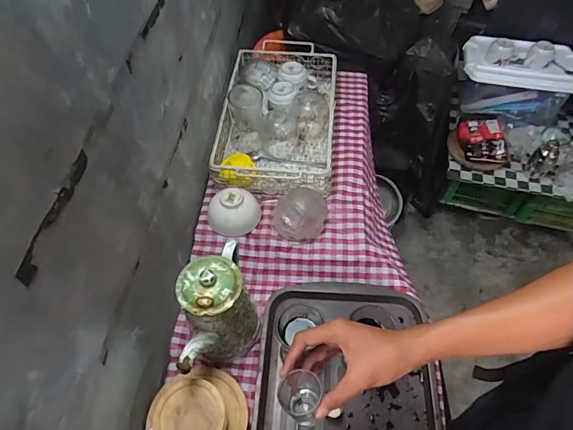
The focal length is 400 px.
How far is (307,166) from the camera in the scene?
93.2cm

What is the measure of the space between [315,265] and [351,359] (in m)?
0.392

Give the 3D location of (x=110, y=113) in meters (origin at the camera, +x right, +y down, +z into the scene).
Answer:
(-0.207, -0.120, 0.479)

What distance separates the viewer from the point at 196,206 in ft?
2.806

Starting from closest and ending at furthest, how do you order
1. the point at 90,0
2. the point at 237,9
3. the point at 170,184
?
the point at 90,0
the point at 170,184
the point at 237,9

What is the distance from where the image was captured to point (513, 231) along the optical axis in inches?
67.88

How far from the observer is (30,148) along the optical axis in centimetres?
35.4

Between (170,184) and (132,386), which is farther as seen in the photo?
(170,184)

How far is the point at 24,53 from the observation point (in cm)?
33.5

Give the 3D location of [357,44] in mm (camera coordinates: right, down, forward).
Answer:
(205, -486, 1133)

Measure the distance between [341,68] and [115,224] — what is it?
843 millimetres

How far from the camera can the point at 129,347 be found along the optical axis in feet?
1.896

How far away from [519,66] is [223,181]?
118.6 cm

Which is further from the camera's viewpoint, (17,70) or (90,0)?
(90,0)

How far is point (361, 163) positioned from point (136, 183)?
54.8 cm

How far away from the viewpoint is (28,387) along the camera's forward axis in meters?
0.372

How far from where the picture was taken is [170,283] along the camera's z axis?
71.8 centimetres

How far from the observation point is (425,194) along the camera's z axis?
5.175 ft

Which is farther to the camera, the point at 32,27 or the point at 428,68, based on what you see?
the point at 428,68

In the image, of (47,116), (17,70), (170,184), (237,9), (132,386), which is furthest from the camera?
(237,9)

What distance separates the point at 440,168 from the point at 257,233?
0.973 m

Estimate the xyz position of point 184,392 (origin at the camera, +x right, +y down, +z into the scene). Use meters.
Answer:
(-0.149, 0.260, 0.591)

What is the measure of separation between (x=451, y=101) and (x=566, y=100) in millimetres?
396
